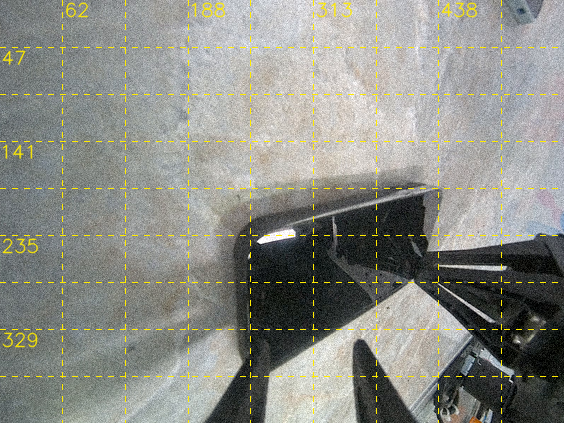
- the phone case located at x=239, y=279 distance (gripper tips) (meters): 0.039
